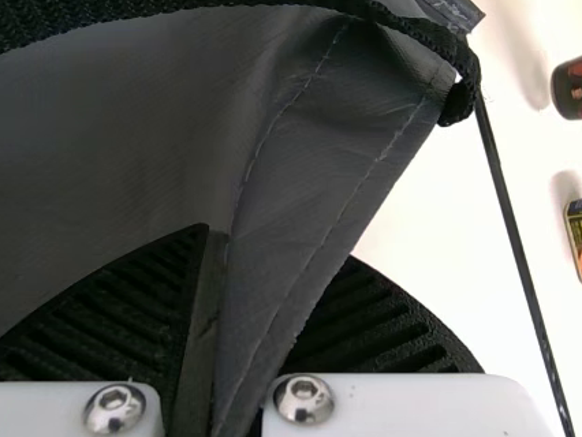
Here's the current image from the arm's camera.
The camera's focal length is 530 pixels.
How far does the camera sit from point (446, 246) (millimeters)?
around 463 millimetres
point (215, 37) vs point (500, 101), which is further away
point (500, 101)
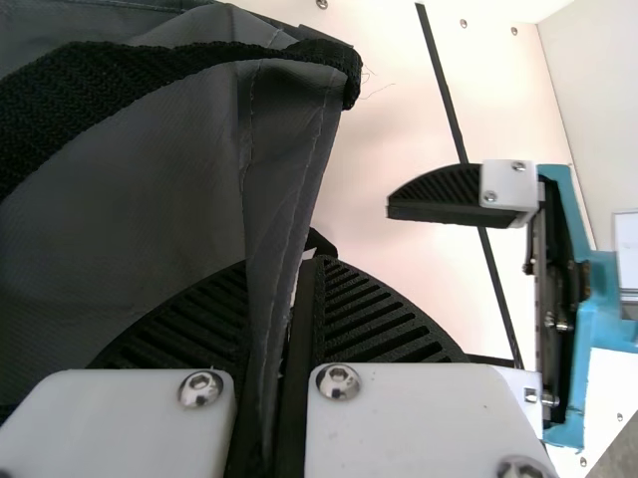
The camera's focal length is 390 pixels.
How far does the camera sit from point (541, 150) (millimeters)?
around 618 millimetres
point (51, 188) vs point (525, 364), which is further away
point (525, 364)
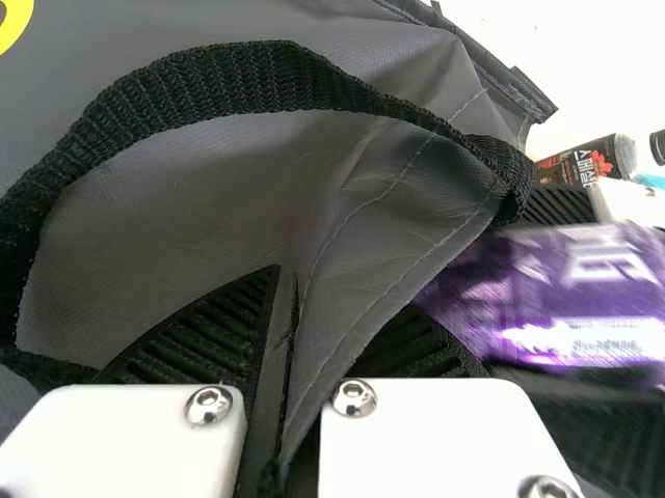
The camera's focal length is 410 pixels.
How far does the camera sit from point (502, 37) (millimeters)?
around 578 millimetres
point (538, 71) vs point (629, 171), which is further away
point (538, 71)
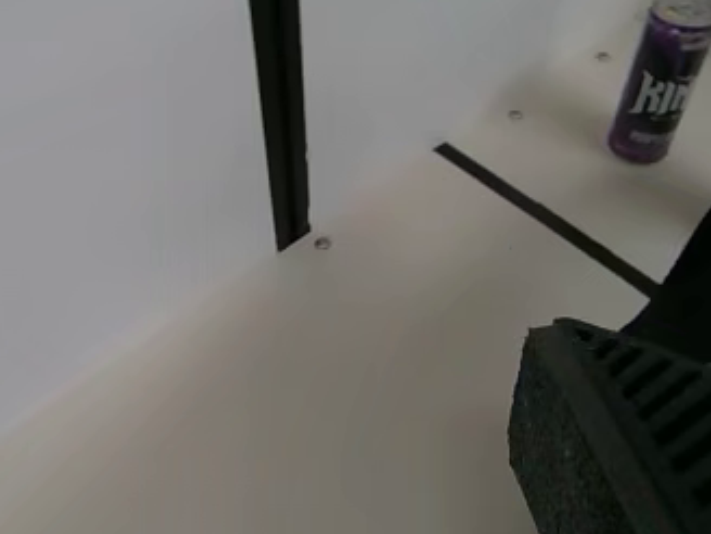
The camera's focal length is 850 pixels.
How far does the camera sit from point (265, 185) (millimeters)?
around 681 millimetres
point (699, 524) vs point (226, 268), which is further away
point (226, 268)
